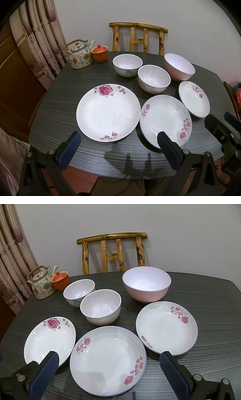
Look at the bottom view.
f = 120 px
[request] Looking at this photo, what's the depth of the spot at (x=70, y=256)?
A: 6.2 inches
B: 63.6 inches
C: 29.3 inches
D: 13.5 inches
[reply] C
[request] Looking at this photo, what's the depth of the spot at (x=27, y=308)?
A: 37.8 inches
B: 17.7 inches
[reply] B
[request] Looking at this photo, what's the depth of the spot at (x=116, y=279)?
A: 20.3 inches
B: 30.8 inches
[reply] A
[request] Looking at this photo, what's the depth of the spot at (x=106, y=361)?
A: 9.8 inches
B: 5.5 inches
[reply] A
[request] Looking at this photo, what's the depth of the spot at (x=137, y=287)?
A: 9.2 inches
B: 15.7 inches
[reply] B
